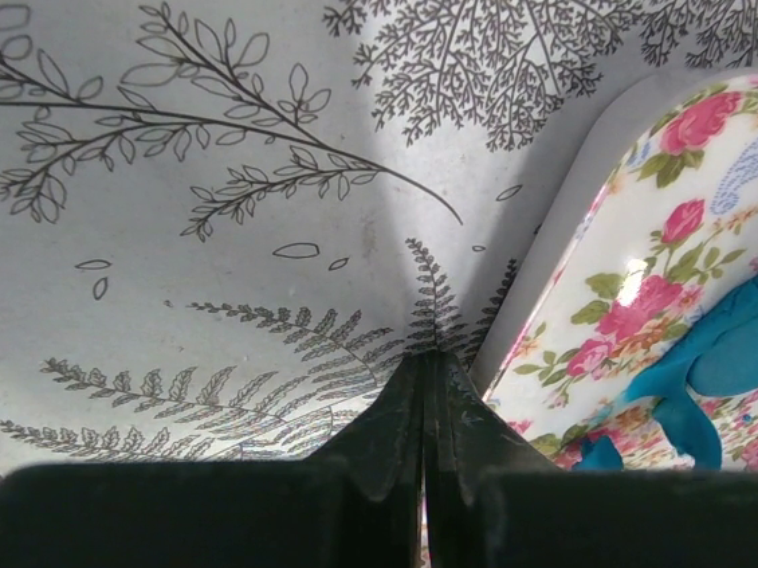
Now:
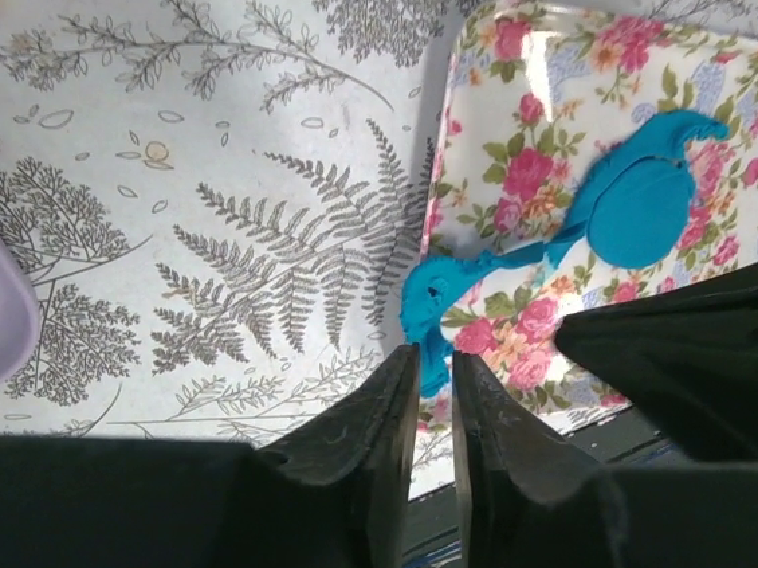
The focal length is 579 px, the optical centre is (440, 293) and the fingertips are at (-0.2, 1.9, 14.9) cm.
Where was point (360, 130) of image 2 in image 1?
[391, 257]
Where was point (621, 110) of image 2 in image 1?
out of view
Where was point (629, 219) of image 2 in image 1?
[750, 348]
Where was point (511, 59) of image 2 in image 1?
[685, 151]
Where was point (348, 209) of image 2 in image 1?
[348, 365]
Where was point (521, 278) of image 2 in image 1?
[579, 417]
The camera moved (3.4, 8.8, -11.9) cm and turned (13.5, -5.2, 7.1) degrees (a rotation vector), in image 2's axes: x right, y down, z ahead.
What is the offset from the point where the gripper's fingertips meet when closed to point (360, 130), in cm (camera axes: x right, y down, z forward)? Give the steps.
Match in image 1: (391, 257)
Lens distortion: small
Without the rotation = (391, 257) rotated by (-13.5, 5.2, -7.1) degrees = (448, 397)
Disparity in y = 397 - 130 = 267 px
Pixels from centre = 397 - 293 = 104 px
Depth = (focal length · move down - pixels from centre · move ahead) / disparity = (579 · 8.8 - 104 · (-11.9)) / 267 = (5095.2 - (-1237.6)) / 267 = 6332.8 / 267 = 23.7 cm
Right of the camera = (x - centre x) · depth / focal length = (360 - 440) · 23.7 / 579 = -3.3 cm
Down from the camera = (y - centre y) · depth / focal length = (130 - 293) · 23.7 / 579 = -6.7 cm
From the fingertips = (right, down, depth) - fingertips = (-3.3, -6.7, 23.7) - (-0.2, 1.9, 14.9) = (-3.1, -8.6, 8.8) cm
Between the fingers? no
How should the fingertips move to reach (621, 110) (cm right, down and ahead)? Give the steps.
Match in image 1: out of view, so can't triangulate
Depth by eye ≈ 27.6 cm
Right of the camera = (x - centre x) · depth / focal length = (621 - 440) · 27.6 / 579 = 8.6 cm
Down from the camera = (y - centre y) · depth / focal length = (110 - 293) · 27.6 / 579 = -8.7 cm
From the fingertips = (right, down, depth) - fingertips = (8.6, -8.7, 27.6) - (-0.2, 1.9, 14.9) = (8.8, -10.6, 12.7) cm
Between the fingers? no
